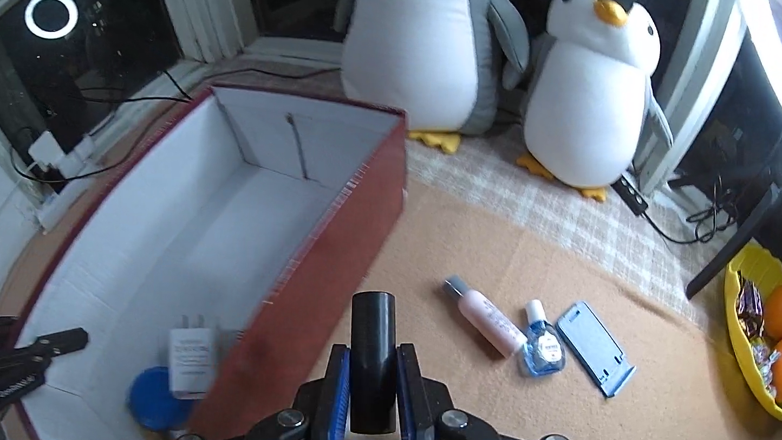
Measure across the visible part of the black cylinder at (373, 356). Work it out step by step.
Physical span ≈ 5.3 cm
Opposite edges: (373, 291), (373, 434)
Apparent span = 434 - 291 = 143 px
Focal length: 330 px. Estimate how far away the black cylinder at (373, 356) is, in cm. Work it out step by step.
Depth = focal length × physical span / apparent span = 330 × 5.3 / 143 = 12.2 cm
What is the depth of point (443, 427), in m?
0.07
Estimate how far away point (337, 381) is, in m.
0.10
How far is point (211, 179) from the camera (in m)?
0.30
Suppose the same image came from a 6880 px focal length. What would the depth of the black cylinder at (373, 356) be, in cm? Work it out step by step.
Depth = focal length × physical span / apparent span = 6880 × 5.3 / 143 = 255.0 cm
